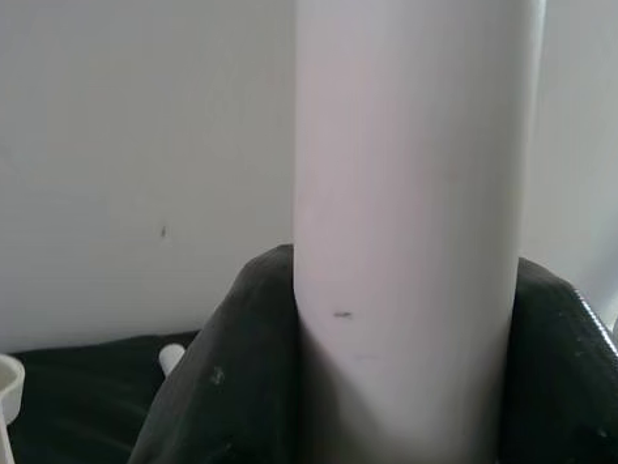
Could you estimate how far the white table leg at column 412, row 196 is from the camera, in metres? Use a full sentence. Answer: In this image, the depth of the white table leg at column 412, row 196 is roughly 0.062 metres.
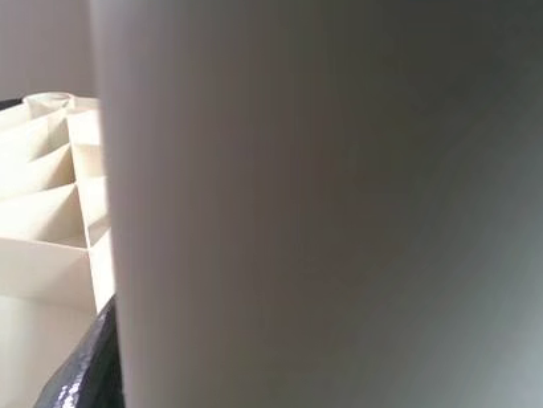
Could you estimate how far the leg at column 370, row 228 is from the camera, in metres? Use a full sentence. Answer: In this image, the depth of the leg at column 370, row 228 is roughly 0.049 metres.
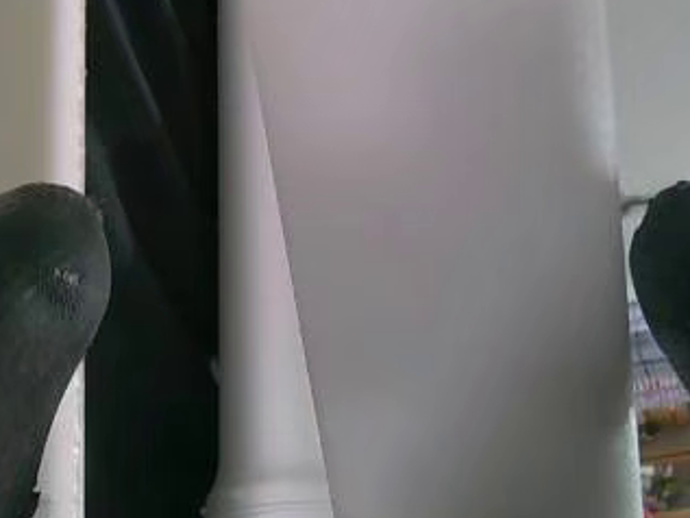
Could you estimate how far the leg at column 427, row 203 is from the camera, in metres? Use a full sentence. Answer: In this image, the depth of the leg at column 427, row 203 is roughly 0.091 metres.
